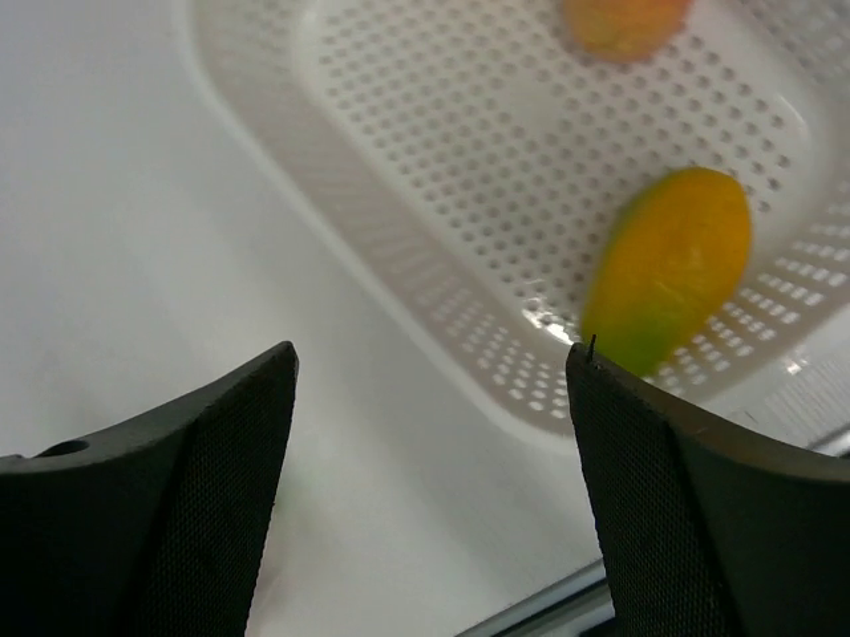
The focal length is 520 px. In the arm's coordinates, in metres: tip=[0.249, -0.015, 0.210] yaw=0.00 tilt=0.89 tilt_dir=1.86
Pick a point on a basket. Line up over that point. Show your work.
Basket: at (399, 252)
Going straight down, the gripper lands at: (530, 334)
Error right in the image ≈ -0.068 m
Error up in the image ≈ 0.050 m
Image right, in the arm's axes = (cos(yaw), sin(yaw)) = (cos(0.00), sin(0.00)) = (1.000, 0.000)
Image up, in the arm's axes = (-sin(yaw), cos(yaw)) = (0.000, 1.000)
Move = error right × image right + error up × image up = -0.068 × (1.000, 0.000) + 0.050 × (0.000, 1.000) = (-0.068, 0.050) m
Goal = tip + move = (0.249, -0.015) + (-0.068, 0.050) = (0.181, 0.035) m
Length of the move = √((-0.068)² + 0.050²) = 0.084 m
Lined up to begin with (within 0.02 m)? 0.084 ≥ 0.02, so no
